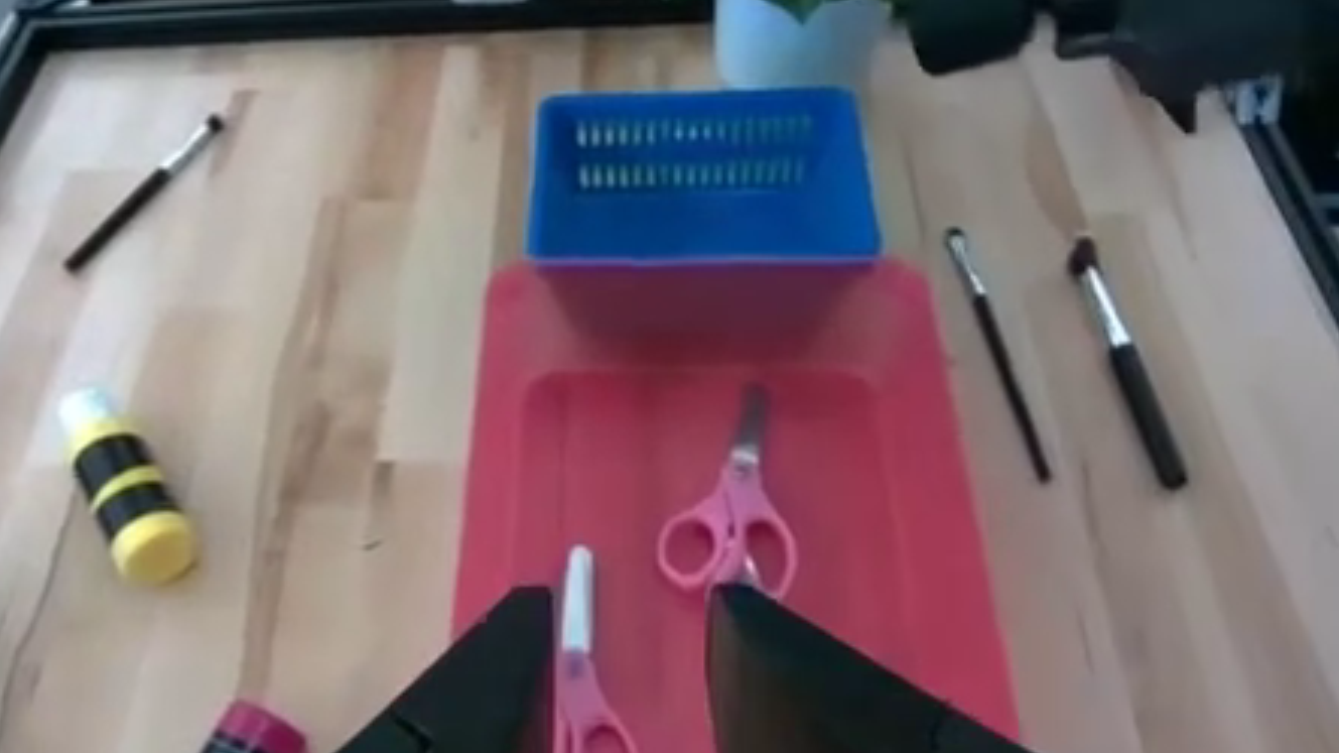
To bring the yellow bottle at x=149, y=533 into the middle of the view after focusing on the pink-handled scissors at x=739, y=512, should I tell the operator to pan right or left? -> Left
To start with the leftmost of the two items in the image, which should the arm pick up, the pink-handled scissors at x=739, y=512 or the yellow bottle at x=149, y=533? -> The yellow bottle
